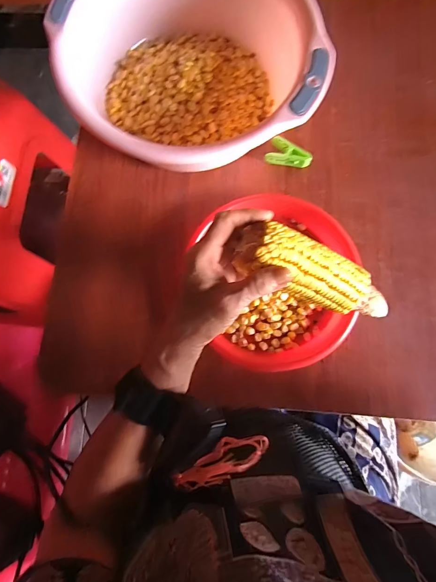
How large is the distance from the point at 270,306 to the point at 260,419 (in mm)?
142

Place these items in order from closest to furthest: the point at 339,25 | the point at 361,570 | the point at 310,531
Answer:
the point at 361,570
the point at 310,531
the point at 339,25

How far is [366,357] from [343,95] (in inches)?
14.13

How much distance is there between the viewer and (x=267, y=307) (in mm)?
393

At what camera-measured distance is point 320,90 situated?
34.6cm

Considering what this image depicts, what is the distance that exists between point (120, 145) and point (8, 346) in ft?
1.005

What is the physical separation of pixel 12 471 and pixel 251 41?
2.288ft

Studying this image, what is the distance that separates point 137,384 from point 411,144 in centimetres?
46.8

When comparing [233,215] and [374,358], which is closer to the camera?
[233,215]

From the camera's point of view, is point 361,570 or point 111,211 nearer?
point 361,570

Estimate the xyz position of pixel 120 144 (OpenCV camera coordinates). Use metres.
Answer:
(-0.103, -0.154, 0.329)

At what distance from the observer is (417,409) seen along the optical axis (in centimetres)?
38.4

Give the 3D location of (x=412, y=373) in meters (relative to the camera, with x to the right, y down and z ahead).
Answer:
(0.223, 0.093, 0.394)

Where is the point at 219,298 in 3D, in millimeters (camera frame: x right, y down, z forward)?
(1, 5, 255)

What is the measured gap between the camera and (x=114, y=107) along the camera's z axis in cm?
42.8

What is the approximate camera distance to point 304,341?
1.297 feet

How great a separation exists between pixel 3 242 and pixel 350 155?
1.654ft

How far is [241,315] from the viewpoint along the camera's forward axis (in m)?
0.395

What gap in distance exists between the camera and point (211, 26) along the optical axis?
1.481 feet

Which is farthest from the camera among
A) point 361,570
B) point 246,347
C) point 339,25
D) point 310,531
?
point 339,25

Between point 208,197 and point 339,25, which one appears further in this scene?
point 339,25

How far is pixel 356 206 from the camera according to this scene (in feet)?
1.422

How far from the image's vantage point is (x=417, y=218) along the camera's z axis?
0.432m
